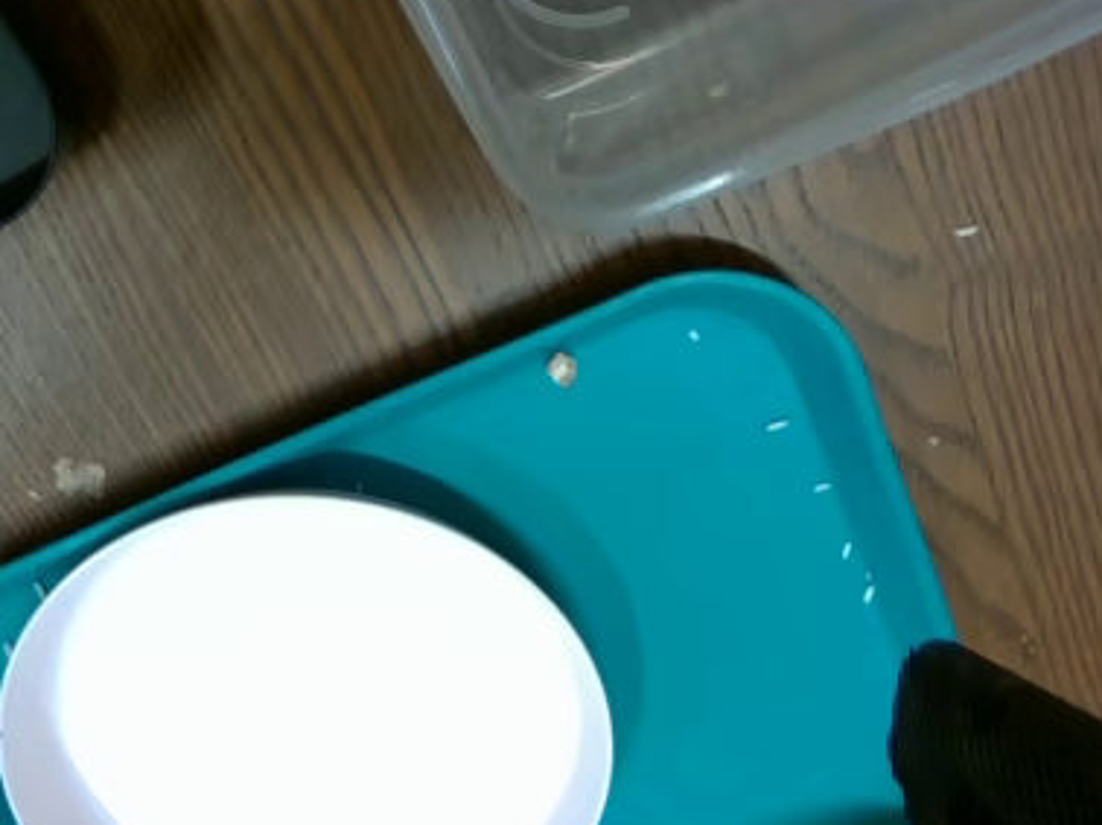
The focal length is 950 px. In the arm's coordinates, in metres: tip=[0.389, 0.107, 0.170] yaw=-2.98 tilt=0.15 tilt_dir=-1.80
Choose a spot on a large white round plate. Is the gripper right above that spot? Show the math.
Large white round plate: pixel (304, 692)
Where the gripper would land: (409, 265)
Gap right in the image ≈ -0.033 m
Gap up in the image ≈ -0.138 m
Image right, in the arm's axes = (cos(yaw), sin(yaw)) = (cos(-2.98), sin(-2.98)) = (-0.987, -0.161)
Image up, in the arm's axes = (-sin(yaw), cos(yaw)) = (0.161, -0.987)
Move = gap right * image right + gap up * image up = -0.033 * (-0.987, -0.161) + (-0.138) * (0.161, -0.987) = (0.010, 0.142) m
Goal = tip + move = (0.389, 0.107) + (0.010, 0.142) = (0.399, 0.249) m
Distance to move = sqrt(0.010^2 + 0.142^2) = 0.142 m
Lined up (within 0.02 m)? 0.142 >= 0.02, so no
